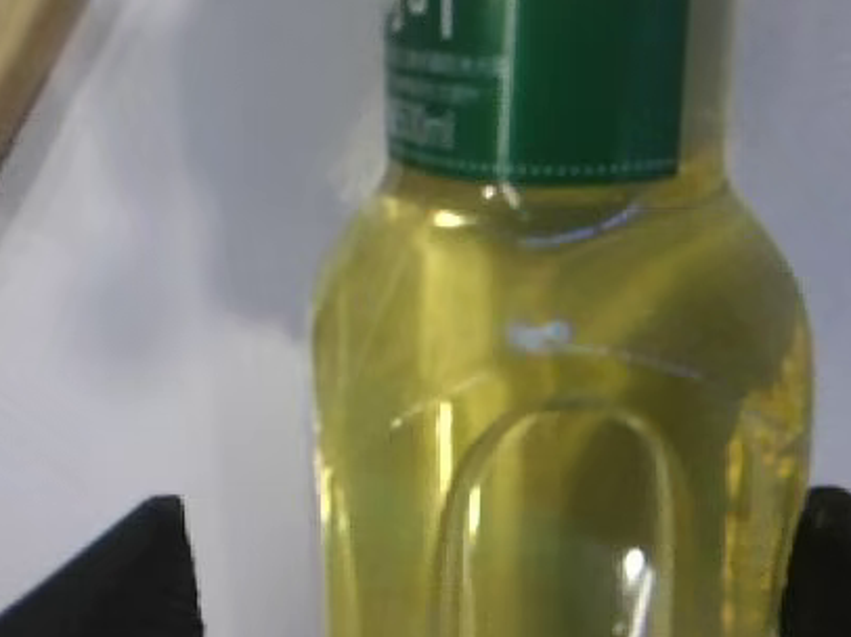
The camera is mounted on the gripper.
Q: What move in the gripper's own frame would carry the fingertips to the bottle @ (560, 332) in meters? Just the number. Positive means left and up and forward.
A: (-0.008, 0.026, -0.003)
